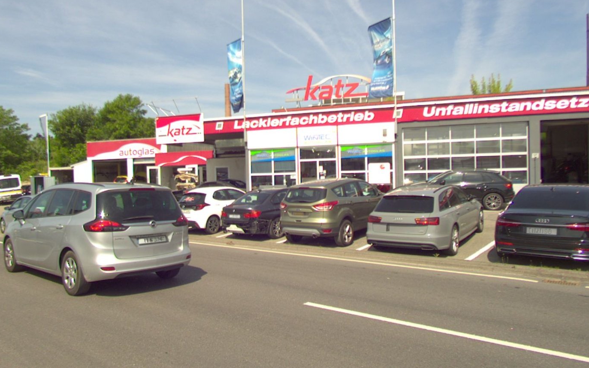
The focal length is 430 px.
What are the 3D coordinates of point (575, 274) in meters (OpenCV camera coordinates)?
(4.64, 1.46, 7.57)

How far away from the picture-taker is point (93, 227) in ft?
18.3

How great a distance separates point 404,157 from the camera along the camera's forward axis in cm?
2105

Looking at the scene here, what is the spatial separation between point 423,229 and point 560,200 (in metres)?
2.43

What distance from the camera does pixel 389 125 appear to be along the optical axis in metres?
21.0

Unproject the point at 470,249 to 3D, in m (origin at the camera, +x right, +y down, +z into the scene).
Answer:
(4.03, 1.48, 10.31)

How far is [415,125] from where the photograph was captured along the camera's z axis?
2070 centimetres

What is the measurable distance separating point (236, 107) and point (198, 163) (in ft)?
31.6

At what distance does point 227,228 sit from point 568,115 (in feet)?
61.2

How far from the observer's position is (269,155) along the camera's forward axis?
22524 mm

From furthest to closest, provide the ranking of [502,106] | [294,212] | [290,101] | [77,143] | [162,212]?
[77,143] > [290,101] > [502,106] > [294,212] > [162,212]

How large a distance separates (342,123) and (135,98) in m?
32.5

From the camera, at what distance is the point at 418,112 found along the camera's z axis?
67.7ft

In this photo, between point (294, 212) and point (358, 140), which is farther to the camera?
point (358, 140)

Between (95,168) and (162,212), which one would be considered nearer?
(162,212)

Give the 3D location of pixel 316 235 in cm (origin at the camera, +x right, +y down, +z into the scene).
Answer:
(53, 124, 1074)

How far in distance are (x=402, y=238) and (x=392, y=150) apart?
1230 centimetres

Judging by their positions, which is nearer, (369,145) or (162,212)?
(162,212)

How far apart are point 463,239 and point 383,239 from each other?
208 cm

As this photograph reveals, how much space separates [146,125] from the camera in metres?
47.1

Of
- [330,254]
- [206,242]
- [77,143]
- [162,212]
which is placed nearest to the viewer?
[162,212]

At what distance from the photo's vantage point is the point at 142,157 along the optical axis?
35045 mm

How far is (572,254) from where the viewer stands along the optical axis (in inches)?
310
